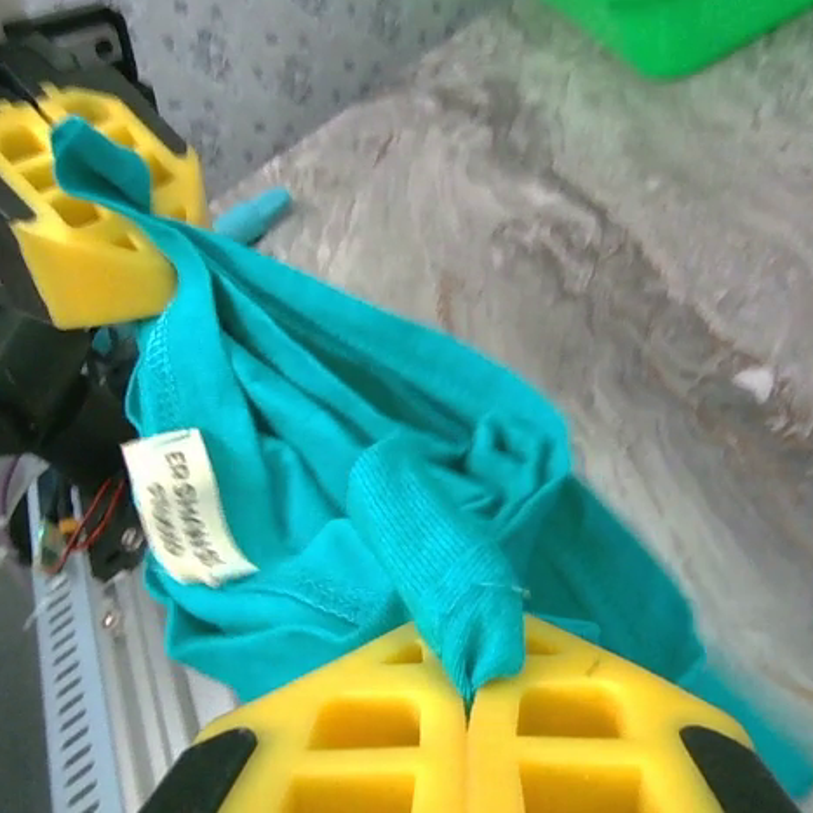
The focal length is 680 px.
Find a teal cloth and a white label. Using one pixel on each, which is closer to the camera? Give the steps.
Teal cloth: pixel (399, 486), depth ≈ 8.7 cm
White label: pixel (174, 490), depth ≈ 14.5 cm
Depths: 8.7 < 14.5
Closer to the camera: teal cloth
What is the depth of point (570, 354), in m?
0.403
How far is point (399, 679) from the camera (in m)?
0.073
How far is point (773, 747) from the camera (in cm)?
25.2
